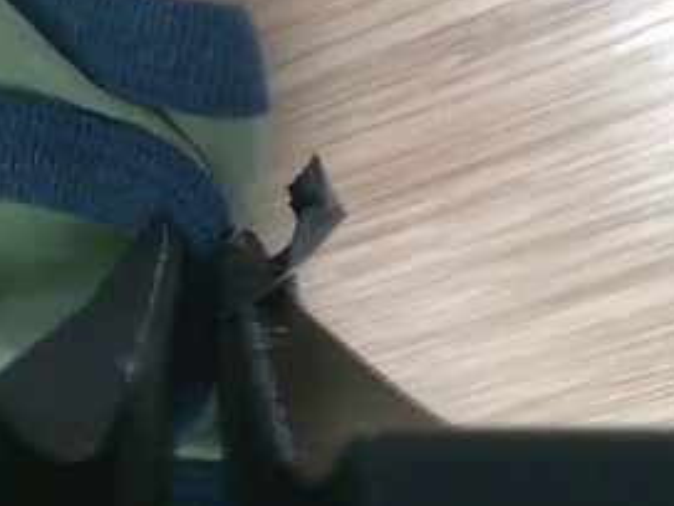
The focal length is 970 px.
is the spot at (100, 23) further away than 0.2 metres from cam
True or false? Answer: False.
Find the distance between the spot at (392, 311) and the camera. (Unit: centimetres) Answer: 16.8 centimetres.
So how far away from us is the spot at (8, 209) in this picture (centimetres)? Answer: 14.3 centimetres.
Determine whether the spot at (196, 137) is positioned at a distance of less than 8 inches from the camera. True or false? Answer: True.
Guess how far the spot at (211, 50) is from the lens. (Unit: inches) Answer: 5.6 inches.
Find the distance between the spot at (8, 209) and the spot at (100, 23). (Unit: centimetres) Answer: 3.2 centimetres.
